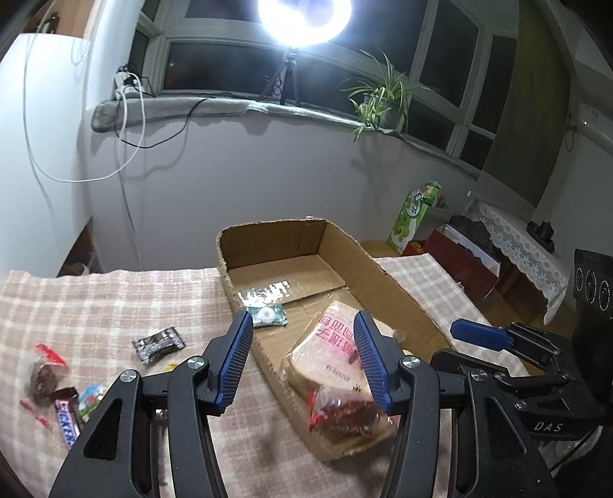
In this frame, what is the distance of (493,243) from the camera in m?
0.933

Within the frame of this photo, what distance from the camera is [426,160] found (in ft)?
2.589

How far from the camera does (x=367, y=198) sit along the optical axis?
81.3cm

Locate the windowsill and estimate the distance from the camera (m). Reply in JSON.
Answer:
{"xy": [215, 106], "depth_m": 0.472}

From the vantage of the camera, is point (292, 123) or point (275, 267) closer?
point (275, 267)

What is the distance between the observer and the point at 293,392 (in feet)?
0.602

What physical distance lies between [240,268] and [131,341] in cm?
16.4

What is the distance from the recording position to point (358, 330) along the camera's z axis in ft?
0.364

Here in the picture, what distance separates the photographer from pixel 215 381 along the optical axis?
0.068m

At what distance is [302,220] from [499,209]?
51.06 inches

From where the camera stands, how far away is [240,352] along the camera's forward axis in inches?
3.70

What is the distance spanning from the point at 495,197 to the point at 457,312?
1070mm

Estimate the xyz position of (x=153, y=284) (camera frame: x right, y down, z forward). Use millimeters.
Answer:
(-183, 42, 244)

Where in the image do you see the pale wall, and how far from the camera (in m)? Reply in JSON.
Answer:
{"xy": [268, 170], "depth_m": 0.631}

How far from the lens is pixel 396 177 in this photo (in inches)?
31.32

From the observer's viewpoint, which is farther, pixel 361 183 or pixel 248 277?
pixel 361 183

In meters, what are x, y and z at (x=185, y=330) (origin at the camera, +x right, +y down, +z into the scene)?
(-0.124, 0.083, 0.213)

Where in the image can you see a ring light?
(303, 18)

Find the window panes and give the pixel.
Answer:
(215, 71)

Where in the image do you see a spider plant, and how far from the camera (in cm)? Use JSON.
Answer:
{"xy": [380, 98], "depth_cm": 57.0}

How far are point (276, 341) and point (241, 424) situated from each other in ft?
0.309

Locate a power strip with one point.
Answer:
(126, 83)
